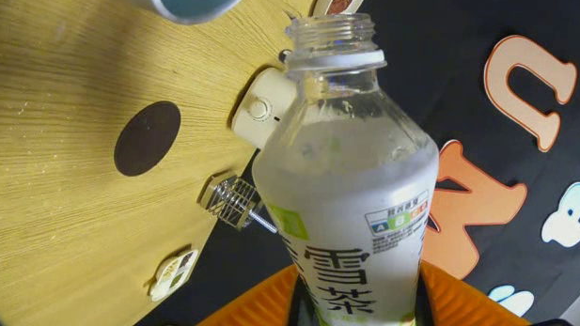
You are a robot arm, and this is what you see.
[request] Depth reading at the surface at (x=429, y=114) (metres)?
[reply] 0.663 m.
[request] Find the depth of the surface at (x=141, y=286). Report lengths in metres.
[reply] 0.562 m.
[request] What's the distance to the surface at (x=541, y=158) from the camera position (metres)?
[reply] 0.631 m.
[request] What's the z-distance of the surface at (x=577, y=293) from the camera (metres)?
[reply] 0.655 m.
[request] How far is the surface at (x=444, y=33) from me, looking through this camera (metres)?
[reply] 0.639 m.
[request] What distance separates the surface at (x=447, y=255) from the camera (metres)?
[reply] 0.687 m.
